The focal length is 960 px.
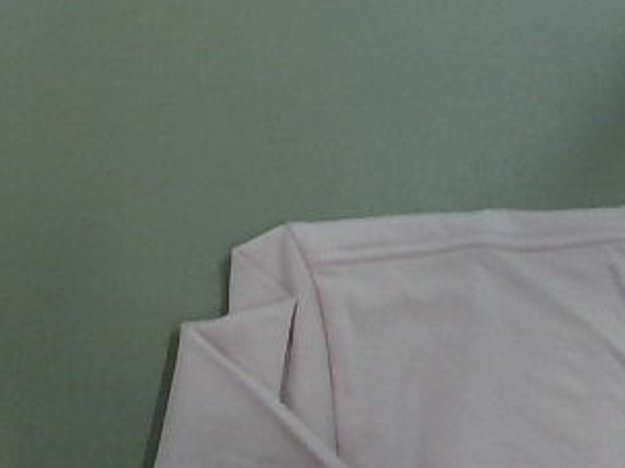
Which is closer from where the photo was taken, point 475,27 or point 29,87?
point 29,87

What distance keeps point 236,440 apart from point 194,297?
4.4 cm

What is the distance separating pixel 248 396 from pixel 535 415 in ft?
0.301

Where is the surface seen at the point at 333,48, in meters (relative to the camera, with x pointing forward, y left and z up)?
(0.353, -0.008, 0.068)

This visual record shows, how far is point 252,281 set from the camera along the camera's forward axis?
30.2cm

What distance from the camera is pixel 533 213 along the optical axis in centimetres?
34.9

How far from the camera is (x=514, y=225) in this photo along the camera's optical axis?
0.344 meters

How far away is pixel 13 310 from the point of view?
10.80 inches

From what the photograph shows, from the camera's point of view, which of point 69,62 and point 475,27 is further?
point 475,27

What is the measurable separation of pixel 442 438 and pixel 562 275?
0.077 metres

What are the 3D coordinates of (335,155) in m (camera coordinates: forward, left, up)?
(0.333, -0.008, 0.027)

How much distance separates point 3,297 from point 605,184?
219 mm

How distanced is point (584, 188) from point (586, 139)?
22 millimetres

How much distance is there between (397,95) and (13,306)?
15.8 cm

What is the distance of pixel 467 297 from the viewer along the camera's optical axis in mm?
325

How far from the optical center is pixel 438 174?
1.125ft

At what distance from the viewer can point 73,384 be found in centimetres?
27.1

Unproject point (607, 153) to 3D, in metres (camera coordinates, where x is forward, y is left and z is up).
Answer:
(0.371, -0.109, 0.031)

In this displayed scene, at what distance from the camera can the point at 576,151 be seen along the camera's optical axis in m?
0.367

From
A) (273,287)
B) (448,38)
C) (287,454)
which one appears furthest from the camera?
(448,38)

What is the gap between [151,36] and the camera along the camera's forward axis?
33.0cm

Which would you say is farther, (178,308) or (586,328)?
(586,328)

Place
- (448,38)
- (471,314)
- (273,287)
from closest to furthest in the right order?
(273,287), (471,314), (448,38)
